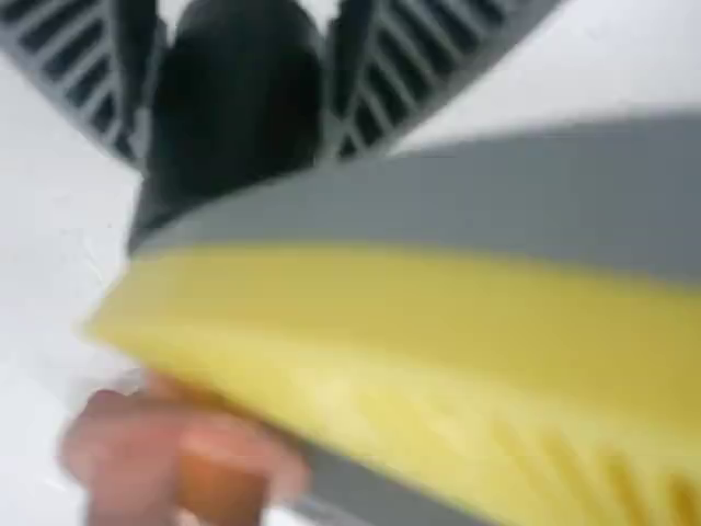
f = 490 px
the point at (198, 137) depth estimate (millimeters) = 73
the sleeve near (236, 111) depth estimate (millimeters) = 75
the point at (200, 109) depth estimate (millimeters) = 75
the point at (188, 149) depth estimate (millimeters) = 73
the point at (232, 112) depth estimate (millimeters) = 75
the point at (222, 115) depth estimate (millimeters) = 75
